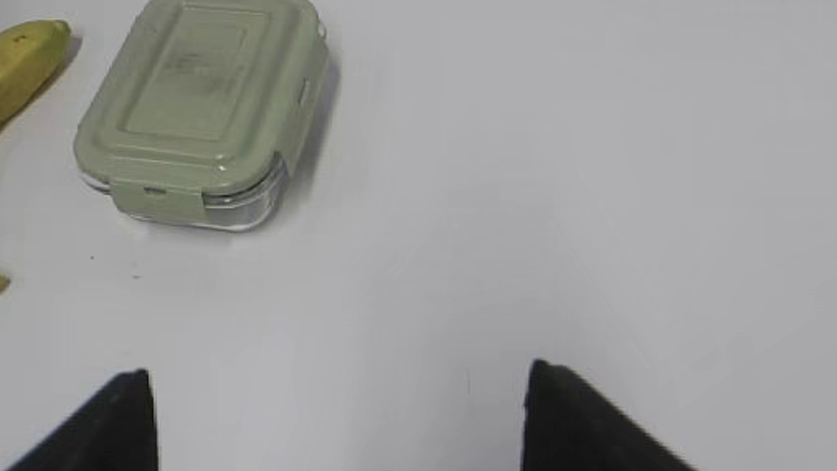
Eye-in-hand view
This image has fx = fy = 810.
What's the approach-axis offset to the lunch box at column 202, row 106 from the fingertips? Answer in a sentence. For the fingertips to be even with the lunch box at column 202, row 106, the arm must advance 0.29 meters.
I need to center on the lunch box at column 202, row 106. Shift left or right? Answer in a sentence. Compared with the jaws, the lunch box at column 202, row 106 is off to the left.
